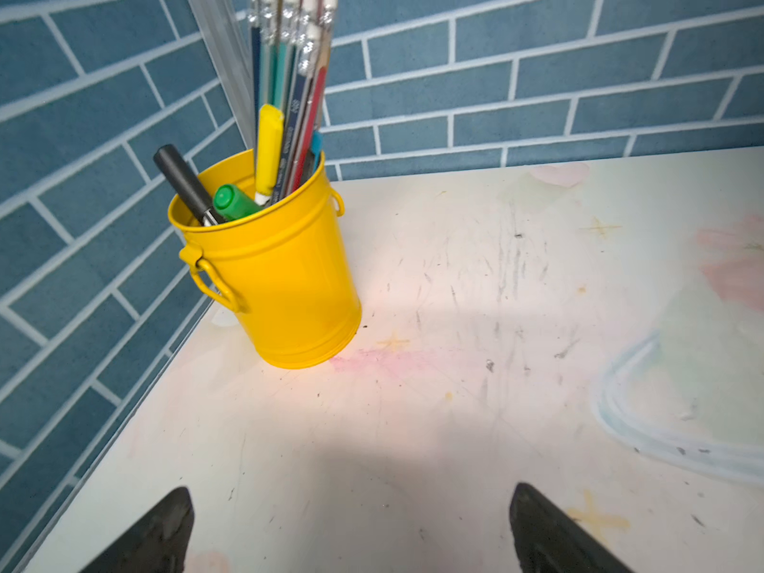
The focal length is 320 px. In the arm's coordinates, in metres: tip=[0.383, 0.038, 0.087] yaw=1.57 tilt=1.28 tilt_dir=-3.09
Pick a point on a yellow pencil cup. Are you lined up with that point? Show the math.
Yellow pencil cup: at (281, 278)
Where the gripper would land if it went straight down: (383, 553)
Error right in the image ~ -0.043 m
Error up in the image ~ 0.110 m
Image right, in the arm's axes = (cos(yaw), sin(yaw)) = (cos(1.57), sin(1.57)) = (0.001, 1.000)
Image up, in the arm's axes = (-sin(yaw), cos(yaw)) = (-1.000, 0.001)
Move = error right * image right + error up * image up = -0.043 * (0.001, 1.000) + 0.110 * (-1.000, 0.001) = (-0.110, -0.043) m
New position = tip + move = (0.383, 0.038) + (-0.110, -0.043) = (0.273, -0.005) m
Distance to move = sqrt((-0.110)**2 + (-0.043)**2) = 0.118 m
Lined up (within 0.02 m)? 0.118 >= 0.02, so no
